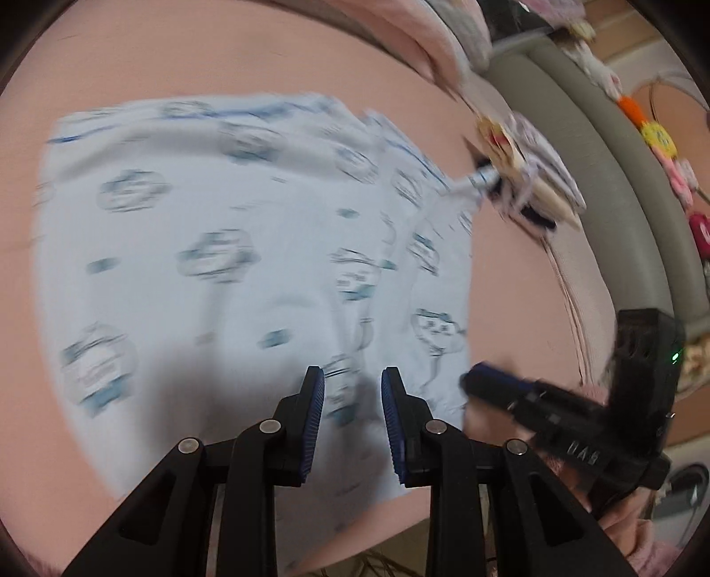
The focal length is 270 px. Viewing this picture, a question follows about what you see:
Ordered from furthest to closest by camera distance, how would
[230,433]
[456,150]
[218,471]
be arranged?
[456,150]
[230,433]
[218,471]

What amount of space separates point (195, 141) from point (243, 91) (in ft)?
0.323

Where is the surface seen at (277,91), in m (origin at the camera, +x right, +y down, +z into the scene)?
(-0.082, -0.219, 0.221)

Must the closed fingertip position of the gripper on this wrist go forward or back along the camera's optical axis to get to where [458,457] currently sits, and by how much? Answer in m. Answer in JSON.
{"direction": "back", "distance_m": 0.068}

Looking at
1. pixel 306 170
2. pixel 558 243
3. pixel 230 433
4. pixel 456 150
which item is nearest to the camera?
pixel 230 433

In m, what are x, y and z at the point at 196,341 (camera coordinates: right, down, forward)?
(-0.083, 0.023, 0.125)

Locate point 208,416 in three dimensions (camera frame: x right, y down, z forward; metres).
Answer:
(-0.074, 0.060, 0.116)

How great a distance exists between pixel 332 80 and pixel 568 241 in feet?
2.382

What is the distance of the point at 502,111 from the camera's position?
807 millimetres

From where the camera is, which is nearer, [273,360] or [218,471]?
[218,471]

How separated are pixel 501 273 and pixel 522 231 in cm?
19.7

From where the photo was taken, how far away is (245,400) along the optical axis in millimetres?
129

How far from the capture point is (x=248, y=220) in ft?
0.543

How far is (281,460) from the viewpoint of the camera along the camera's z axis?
0.066m

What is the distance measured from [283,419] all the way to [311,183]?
17.9cm

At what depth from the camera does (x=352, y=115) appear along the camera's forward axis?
268 millimetres

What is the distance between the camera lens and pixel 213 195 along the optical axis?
0.156 m

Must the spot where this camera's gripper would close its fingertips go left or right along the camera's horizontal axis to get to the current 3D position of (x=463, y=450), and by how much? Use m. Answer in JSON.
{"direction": "right", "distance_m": 0.031}

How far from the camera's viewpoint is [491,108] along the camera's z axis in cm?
73.8

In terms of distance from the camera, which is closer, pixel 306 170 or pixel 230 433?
pixel 230 433

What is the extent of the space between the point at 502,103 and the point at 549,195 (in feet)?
3.063

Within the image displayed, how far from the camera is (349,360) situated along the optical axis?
0.168 metres

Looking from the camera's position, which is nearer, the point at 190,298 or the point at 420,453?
the point at 420,453

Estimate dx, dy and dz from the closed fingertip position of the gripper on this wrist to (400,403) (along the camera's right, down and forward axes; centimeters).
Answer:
(1.7, 0.4, -3.6)

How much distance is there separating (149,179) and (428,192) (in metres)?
0.276

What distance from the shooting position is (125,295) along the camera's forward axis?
0.363 ft

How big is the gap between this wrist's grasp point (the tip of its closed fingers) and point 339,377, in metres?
0.034
